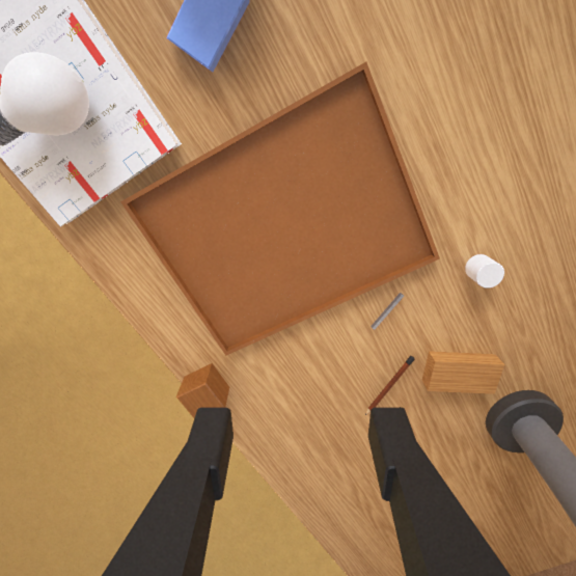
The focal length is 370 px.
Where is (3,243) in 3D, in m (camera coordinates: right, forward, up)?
(-0.996, 1.307, 0.156)

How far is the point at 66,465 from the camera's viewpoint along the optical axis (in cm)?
172.7

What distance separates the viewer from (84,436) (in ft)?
5.439

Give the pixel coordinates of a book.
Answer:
(110, 124)

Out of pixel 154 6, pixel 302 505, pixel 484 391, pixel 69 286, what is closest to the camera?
pixel 154 6

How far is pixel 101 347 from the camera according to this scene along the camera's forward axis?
1476mm

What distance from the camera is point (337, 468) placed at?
20.97 inches

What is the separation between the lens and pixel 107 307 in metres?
1.408

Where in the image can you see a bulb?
[39,98]

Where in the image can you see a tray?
(289, 215)

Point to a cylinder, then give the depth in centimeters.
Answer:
(485, 271), 38.5 centimeters

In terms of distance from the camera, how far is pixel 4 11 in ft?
0.996

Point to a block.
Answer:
[207, 26]

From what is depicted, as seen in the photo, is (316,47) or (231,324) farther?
(231,324)

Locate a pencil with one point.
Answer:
(391, 383)

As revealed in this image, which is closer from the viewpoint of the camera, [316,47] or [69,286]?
[316,47]

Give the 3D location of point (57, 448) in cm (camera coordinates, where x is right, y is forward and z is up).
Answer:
(-104.0, 168.6, -72.6)

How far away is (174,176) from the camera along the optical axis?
370mm

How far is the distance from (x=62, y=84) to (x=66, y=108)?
1.6cm

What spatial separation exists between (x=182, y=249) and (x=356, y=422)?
1.042 feet

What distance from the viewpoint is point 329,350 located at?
45.4cm

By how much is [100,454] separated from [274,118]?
1.839 m

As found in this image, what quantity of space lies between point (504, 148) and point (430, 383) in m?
0.267
